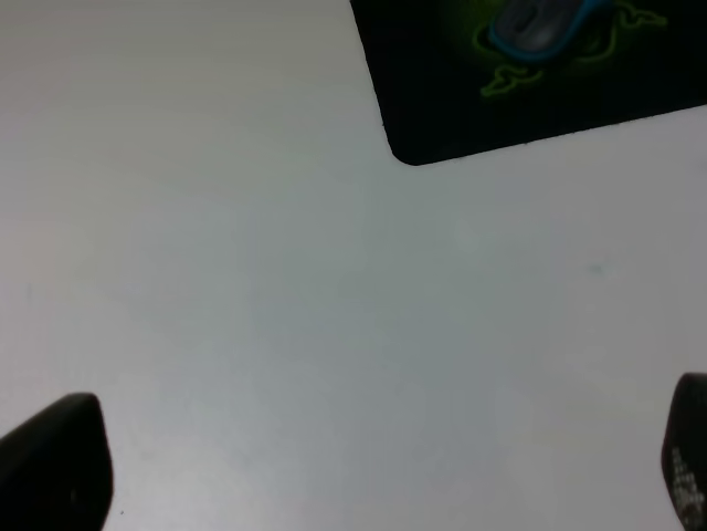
fingertip-to-mouse at pixel x=531, y=30 distance: 42.2cm
